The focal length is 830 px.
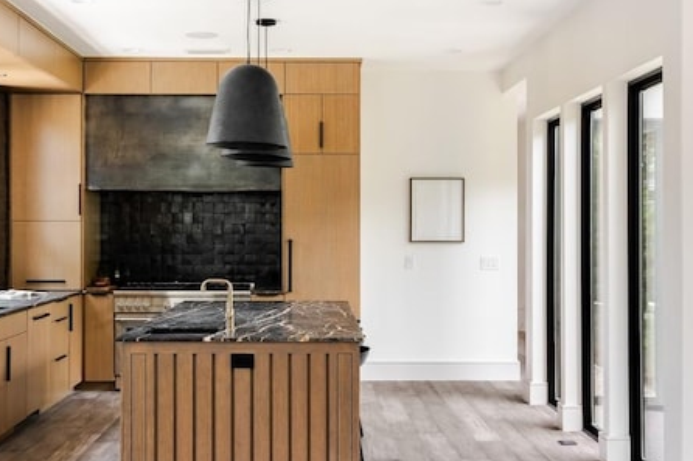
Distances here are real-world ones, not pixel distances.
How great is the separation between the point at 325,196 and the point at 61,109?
94.5 inches

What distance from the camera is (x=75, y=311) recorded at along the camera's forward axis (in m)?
6.86

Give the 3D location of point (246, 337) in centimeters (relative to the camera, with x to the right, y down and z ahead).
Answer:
(-48, 52, 399)

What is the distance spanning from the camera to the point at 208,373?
403 cm

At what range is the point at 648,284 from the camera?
4.76 meters

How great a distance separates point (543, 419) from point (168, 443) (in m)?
3.16

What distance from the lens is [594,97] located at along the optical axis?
535 centimetres

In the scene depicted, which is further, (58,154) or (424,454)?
(58,154)

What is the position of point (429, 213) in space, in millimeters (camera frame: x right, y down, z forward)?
(762, -157, 7624)

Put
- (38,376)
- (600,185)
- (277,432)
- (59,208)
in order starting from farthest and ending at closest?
(59,208) → (38,376) → (600,185) → (277,432)

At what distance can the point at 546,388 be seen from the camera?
6.69m

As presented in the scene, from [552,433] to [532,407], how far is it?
2.75 ft

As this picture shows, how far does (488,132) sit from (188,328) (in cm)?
432

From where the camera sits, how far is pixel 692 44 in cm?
389

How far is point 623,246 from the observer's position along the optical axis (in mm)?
4865

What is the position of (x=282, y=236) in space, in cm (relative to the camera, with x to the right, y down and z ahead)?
(-57, 5, 726)

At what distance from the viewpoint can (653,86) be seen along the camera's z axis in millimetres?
4636

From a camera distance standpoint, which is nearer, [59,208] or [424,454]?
[424,454]

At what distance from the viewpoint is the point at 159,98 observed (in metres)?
7.21

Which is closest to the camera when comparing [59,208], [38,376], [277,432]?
[277,432]

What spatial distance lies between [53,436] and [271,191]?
289 centimetres

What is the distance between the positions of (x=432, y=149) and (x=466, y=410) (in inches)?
97.2

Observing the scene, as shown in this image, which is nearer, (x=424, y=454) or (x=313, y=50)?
(x=424, y=454)
